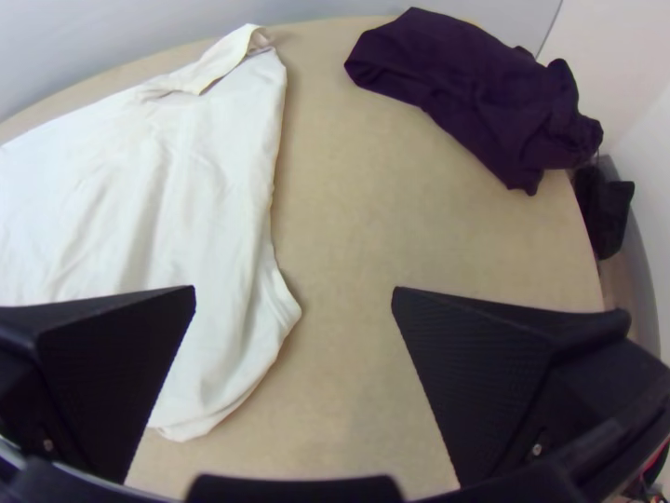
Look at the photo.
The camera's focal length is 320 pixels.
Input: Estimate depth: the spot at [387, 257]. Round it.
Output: 28 cm
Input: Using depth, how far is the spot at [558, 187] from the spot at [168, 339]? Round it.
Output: 39 cm
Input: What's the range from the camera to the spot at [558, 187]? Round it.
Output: 30 cm
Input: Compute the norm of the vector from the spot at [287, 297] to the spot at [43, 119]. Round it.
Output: 54 cm
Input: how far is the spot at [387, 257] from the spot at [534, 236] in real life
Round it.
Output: 16 cm
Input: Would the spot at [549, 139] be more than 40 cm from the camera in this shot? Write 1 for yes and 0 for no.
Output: 0
